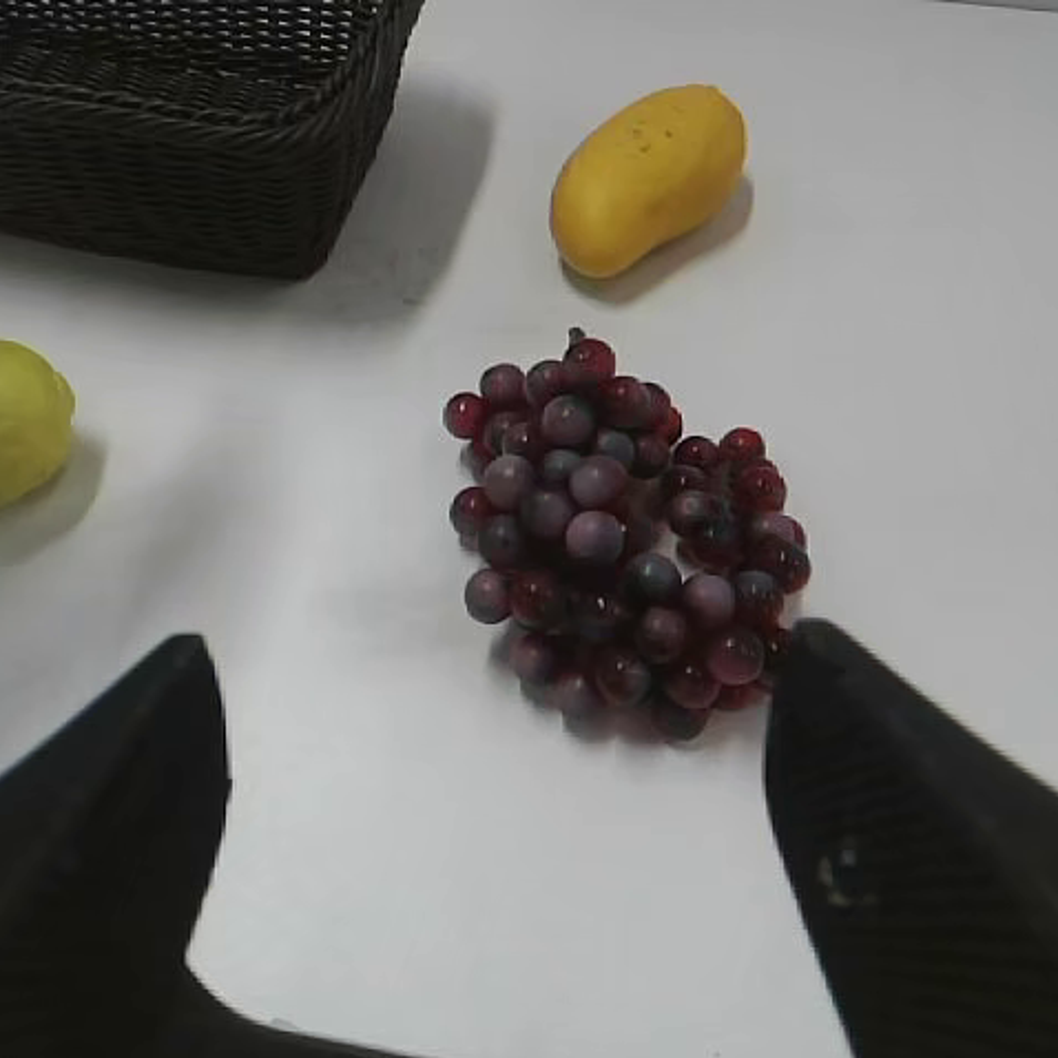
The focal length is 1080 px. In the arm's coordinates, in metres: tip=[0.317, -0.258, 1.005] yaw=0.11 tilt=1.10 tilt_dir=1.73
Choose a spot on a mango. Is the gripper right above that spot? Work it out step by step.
Mango: pixel (647, 175)
Where the gripper would land: below the image
Error right in the image ≈ 0.046 m
Error up in the image ≈ 0.300 m
Image right, in the arm's axes = (cos(yaw), sin(yaw)) = (cos(0.11), sin(0.11)) = (0.994, 0.110)
Image up, in the arm's axes = (-sin(yaw), cos(yaw)) = (-0.110, 0.994)
Move = error right × image right + error up × image up = 0.046 × (0.994, 0.110) + 0.300 × (-0.110, 0.994) = (0.013, 0.303) m
Goal = tip + move = (0.317, -0.258) + (0.013, 0.303) = (0.330, 0.045) m
Length of the move = √(0.013² + 0.303²) = 0.303 m
Lined up (within 0.02 m)? 0.303 ≥ 0.02, so no
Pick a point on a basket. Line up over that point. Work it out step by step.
Basket: pixel (158, 113)
Where the gripper would land: below the image
Error right in the image ≈ -0.127 m
Error up in the image ≈ 0.291 m
Image right, in the arm's axes = (cos(yaw), sin(yaw)) = (cos(0.11), sin(0.11)) = (0.994, 0.110)
Image up, in the arm's axes = (-sin(yaw), cos(yaw)) = (-0.110, 0.994)
Move = error right × image right + error up × image up = -0.127 × (0.994, 0.110) + 0.291 × (-0.110, 0.994) = (-0.158, 0.275) m
Goal = tip + move = (0.317, -0.258) + (-0.158, 0.275) = (0.159, 0.017) m
Length of the move = √((-0.158)² + 0.275²) = 0.317 m
Lined up before moving (within 0.02 m)? 0.317 ≥ 0.02, so no
